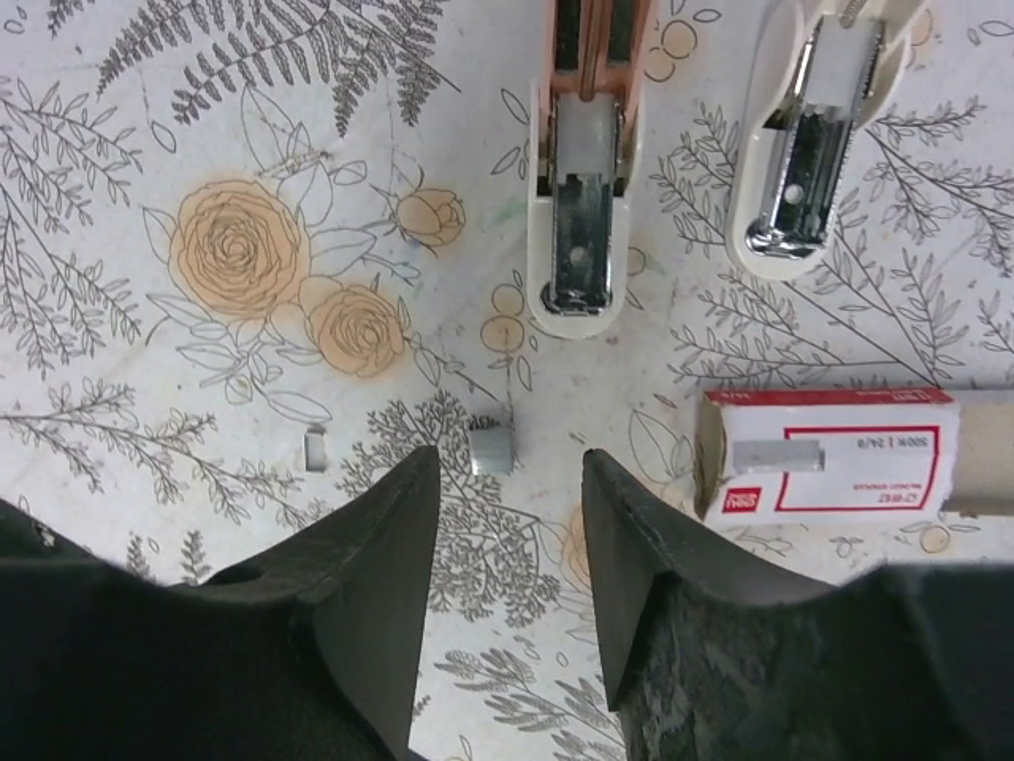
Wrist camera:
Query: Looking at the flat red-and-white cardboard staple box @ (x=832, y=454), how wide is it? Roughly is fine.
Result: approx. 38 millimetres
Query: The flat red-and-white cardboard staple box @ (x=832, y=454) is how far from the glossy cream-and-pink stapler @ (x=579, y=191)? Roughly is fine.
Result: approx. 99 millimetres
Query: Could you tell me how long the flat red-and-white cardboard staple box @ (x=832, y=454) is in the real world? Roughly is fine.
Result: approx. 69 millimetres
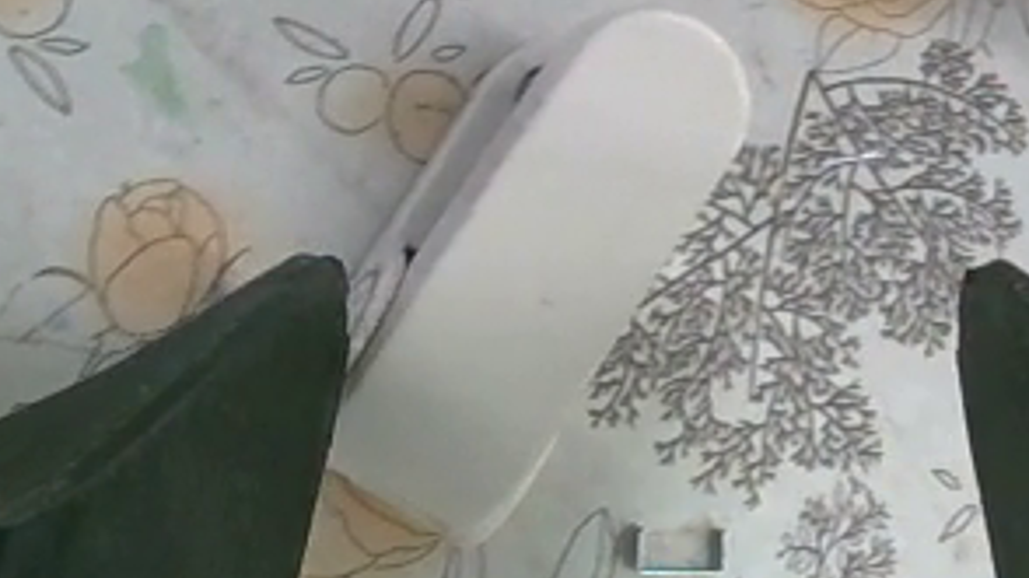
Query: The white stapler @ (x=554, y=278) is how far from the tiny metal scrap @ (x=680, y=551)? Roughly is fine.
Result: approx. 60 millimetres
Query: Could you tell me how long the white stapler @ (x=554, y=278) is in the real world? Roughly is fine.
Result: approx. 63 millimetres
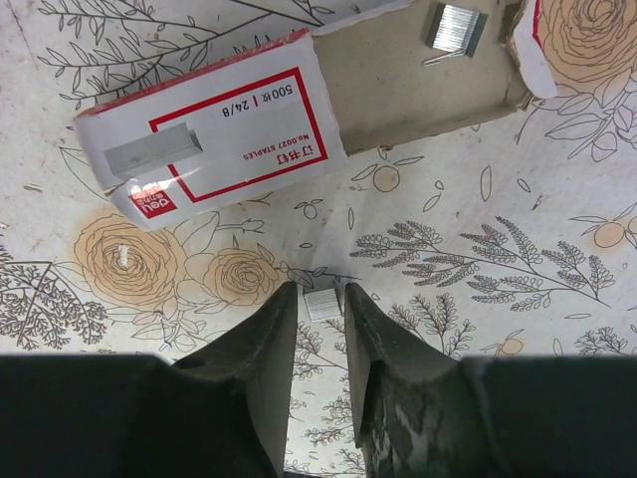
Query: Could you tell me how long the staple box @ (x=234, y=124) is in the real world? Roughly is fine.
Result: approx. 66 millimetres
